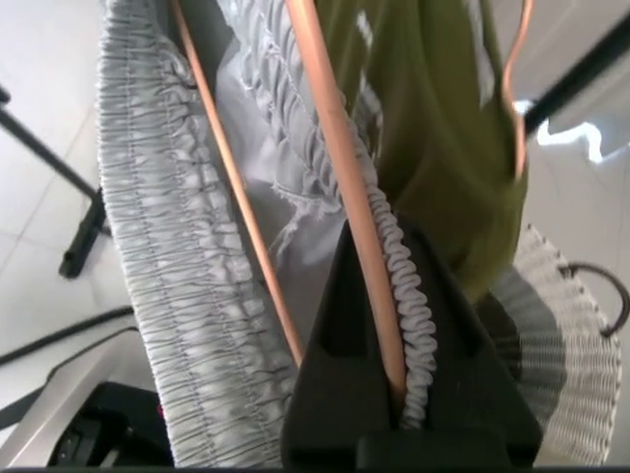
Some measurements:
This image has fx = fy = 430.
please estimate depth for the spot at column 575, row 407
Looks like 77.9 cm.
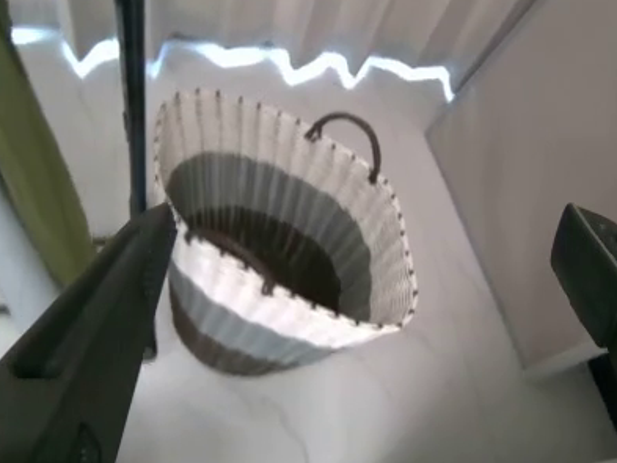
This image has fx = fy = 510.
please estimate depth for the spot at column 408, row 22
Looks like 159.8 cm.
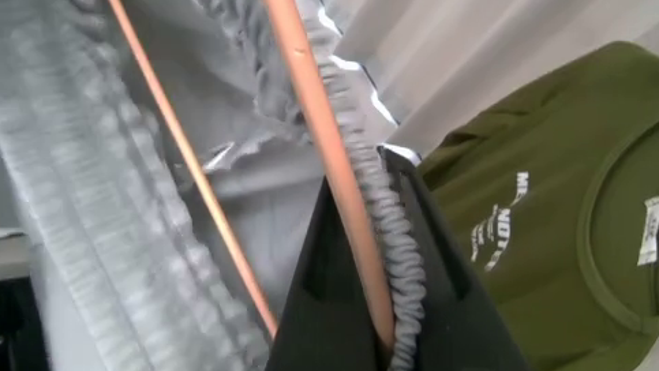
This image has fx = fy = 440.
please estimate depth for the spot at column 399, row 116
Looks like 164.4 cm.
